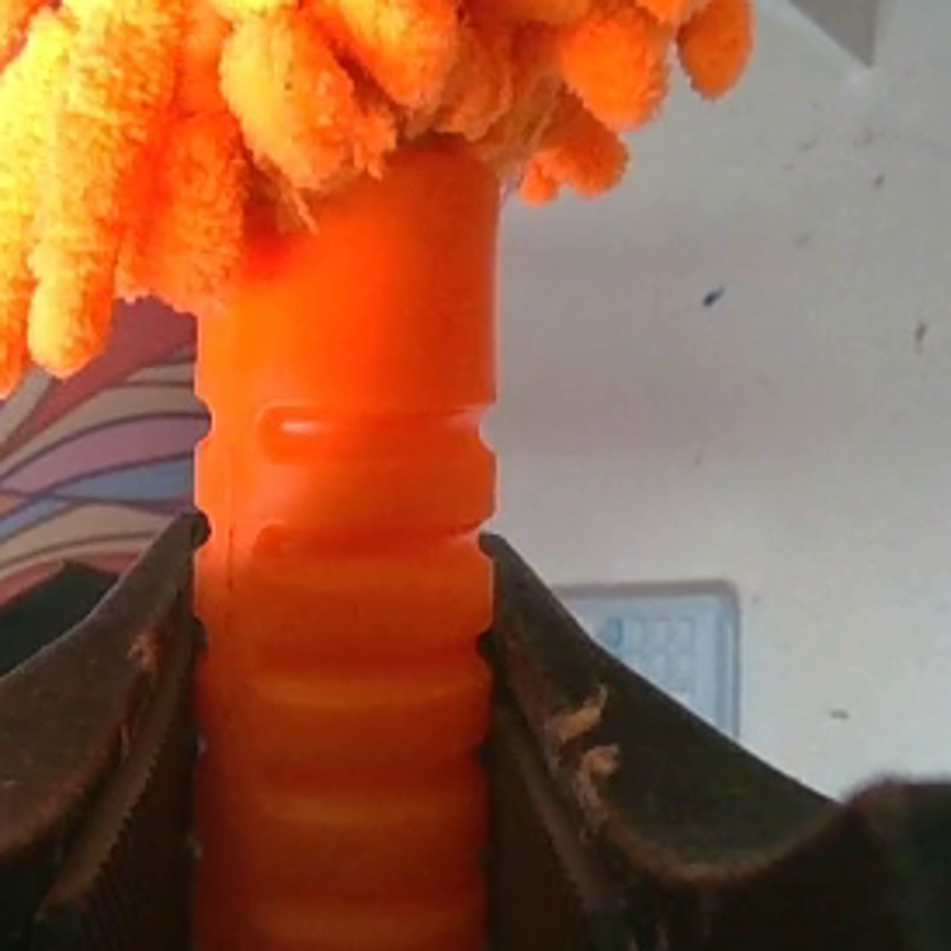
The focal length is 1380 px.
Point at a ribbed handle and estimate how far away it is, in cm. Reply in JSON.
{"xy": [348, 348], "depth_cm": 10.4}
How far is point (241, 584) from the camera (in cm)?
10.6
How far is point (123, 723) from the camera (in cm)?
9.0
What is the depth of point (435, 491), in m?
0.106
